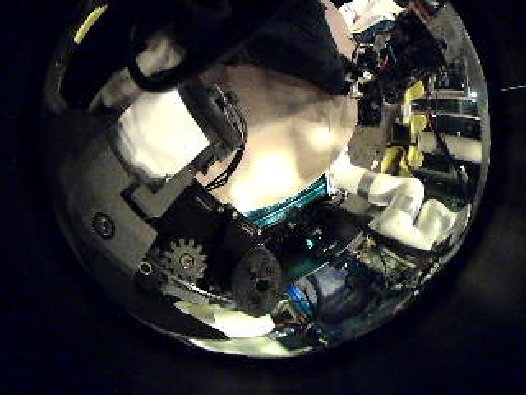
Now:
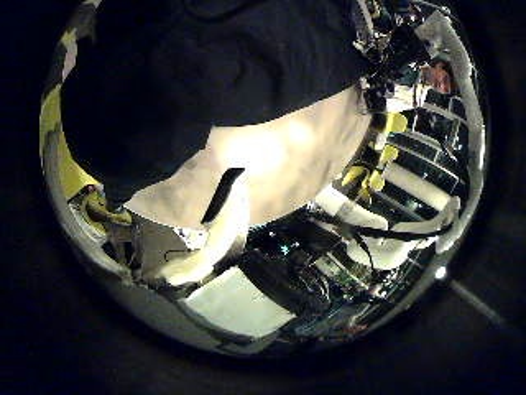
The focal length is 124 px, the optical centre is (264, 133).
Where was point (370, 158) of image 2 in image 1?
[402, 135]
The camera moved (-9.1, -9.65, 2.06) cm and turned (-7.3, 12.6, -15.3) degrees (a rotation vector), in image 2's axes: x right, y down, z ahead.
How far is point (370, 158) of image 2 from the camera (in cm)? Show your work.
In image 1: (402, 135)
Lens distortion: too large to triangulate
Estimated depth ≈ 243.2 cm
